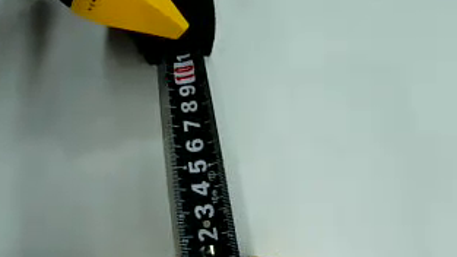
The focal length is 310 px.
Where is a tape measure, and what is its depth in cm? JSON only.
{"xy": [209, 254], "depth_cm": 10.7}
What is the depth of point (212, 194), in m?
0.116
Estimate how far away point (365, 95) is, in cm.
15.5
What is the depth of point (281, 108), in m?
0.156
